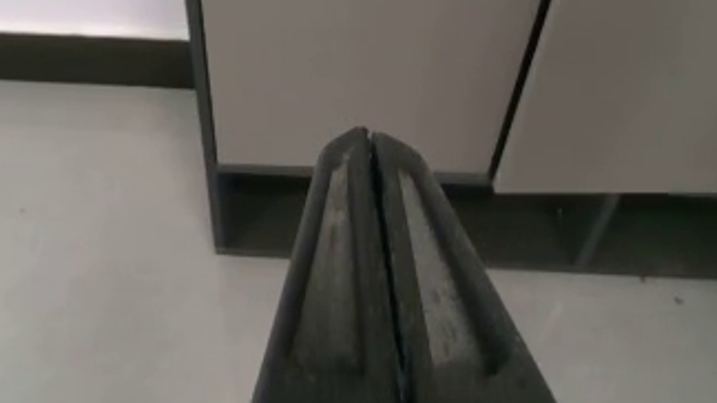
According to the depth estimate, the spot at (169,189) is 23.6 inches from the camera.
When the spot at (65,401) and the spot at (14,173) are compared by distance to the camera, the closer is the spot at (65,401).
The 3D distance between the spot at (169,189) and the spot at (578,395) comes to 14.1 inches.
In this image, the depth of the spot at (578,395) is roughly 20.7 inches.
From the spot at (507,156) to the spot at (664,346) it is 8.2 inches.
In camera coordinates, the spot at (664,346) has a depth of 22.0 inches.
